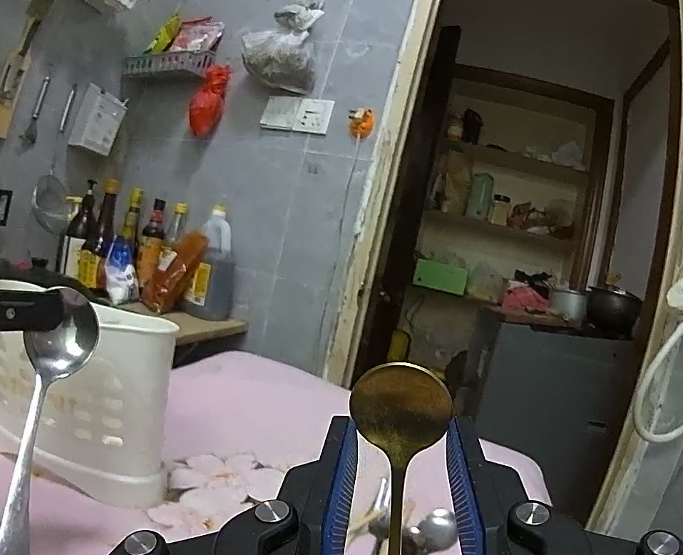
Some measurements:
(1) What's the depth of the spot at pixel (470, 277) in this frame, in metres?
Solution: 2.125 metres
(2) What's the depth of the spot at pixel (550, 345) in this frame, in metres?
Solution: 1.159 metres
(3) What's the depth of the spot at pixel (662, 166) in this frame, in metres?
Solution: 1.215 metres
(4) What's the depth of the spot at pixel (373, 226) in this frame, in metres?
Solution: 0.959 metres
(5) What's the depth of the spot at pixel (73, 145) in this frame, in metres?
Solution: 0.946 metres
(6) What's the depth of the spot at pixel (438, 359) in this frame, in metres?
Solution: 2.041 metres
